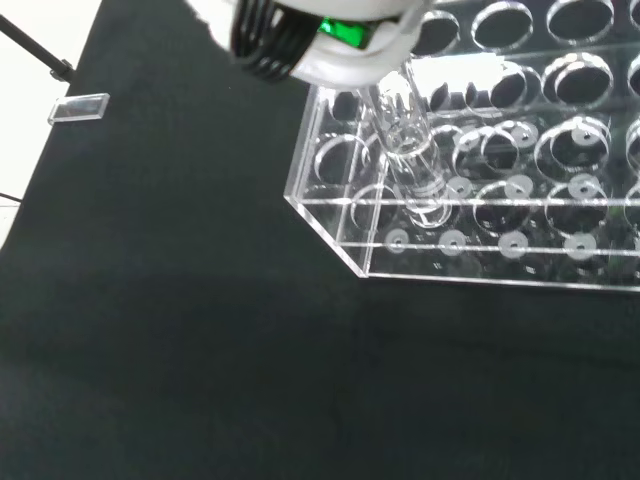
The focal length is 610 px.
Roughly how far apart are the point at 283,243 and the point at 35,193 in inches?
7.23

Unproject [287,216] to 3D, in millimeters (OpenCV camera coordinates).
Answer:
(-17, -12, 294)

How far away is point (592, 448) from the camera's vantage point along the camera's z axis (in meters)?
0.205

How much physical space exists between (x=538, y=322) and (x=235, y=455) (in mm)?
133

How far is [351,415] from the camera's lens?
242 mm

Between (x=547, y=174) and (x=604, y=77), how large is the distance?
0.050 m

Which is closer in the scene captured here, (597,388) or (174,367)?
(597,388)

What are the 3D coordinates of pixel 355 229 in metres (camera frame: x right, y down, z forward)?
(0.013, -0.005, 0.247)

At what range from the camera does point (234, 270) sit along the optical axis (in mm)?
293

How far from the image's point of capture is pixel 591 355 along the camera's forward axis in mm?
216

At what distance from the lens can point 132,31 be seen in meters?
0.408

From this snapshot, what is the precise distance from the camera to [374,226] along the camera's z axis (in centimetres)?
26.6

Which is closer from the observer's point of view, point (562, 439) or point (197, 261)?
point (562, 439)

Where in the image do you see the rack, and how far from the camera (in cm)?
[520,214], 24.6 cm

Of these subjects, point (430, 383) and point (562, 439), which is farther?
point (430, 383)

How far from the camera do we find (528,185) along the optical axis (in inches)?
9.83

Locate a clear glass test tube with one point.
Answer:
(409, 150)

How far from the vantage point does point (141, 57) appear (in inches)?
15.46
